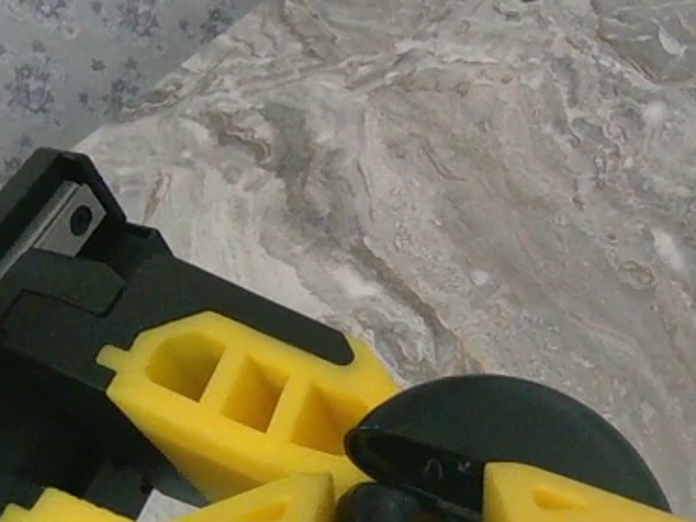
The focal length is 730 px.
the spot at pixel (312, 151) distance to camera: 55 cm
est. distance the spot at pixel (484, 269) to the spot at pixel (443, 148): 11 cm
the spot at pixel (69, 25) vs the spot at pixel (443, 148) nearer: the spot at pixel (443, 148)
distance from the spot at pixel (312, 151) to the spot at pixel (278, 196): 5 cm
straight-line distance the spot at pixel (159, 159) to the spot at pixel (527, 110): 29 cm
